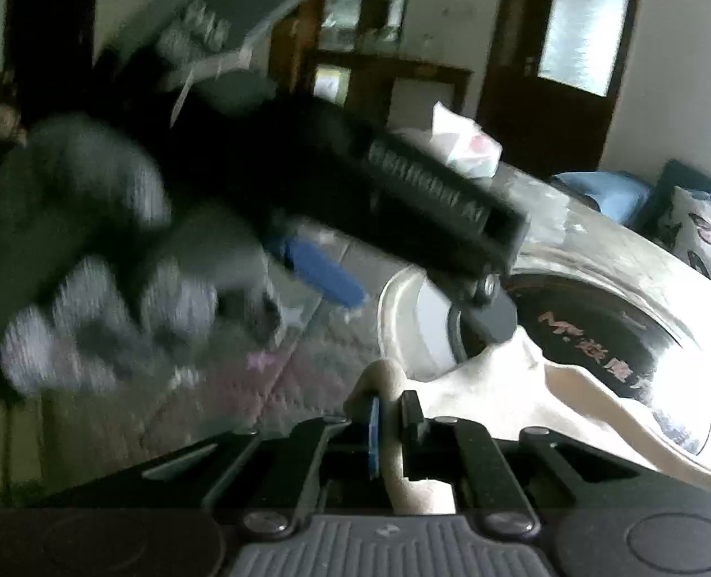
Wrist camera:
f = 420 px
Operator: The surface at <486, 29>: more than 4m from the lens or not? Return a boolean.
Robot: False
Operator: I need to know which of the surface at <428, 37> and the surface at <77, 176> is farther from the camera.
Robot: The surface at <428, 37>.
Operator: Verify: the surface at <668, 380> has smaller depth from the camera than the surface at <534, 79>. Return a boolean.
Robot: True
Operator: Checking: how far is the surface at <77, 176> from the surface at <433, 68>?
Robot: 2.56m.
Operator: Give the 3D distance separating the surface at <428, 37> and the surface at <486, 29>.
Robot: 0.48m.
